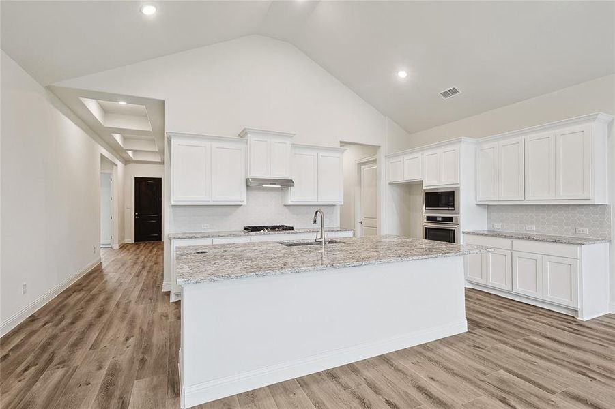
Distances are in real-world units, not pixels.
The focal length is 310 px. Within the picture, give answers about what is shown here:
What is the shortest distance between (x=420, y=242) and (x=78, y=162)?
5622 millimetres

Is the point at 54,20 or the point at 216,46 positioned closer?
the point at 54,20

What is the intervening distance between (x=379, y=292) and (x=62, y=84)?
179 inches

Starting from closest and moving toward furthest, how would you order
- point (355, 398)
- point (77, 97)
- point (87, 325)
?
point (355, 398) < point (87, 325) < point (77, 97)

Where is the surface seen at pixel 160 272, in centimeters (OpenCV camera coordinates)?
(-272, 126, 568)

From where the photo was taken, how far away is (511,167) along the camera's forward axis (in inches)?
166

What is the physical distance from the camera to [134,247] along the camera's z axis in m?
9.02

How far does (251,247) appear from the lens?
272cm

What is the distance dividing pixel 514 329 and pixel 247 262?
9.19ft

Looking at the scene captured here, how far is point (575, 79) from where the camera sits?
3.75 meters

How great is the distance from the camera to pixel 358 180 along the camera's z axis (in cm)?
715

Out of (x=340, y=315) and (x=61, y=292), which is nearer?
(x=340, y=315)

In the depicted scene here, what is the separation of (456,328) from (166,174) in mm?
4220

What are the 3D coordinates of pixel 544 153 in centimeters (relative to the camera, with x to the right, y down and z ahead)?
(295, -64, 382)

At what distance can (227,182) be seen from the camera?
448 cm

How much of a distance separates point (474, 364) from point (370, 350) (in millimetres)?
799

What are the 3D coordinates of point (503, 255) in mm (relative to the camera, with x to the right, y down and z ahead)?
(2610, 687, 4078)

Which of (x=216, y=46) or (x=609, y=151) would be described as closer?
(x=609, y=151)

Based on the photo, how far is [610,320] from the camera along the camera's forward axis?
3320mm

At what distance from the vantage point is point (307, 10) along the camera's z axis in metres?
4.50

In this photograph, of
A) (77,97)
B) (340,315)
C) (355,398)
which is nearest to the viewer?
(355,398)

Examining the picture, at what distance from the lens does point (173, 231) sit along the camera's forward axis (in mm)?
4535

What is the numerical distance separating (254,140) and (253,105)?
2.80 feet
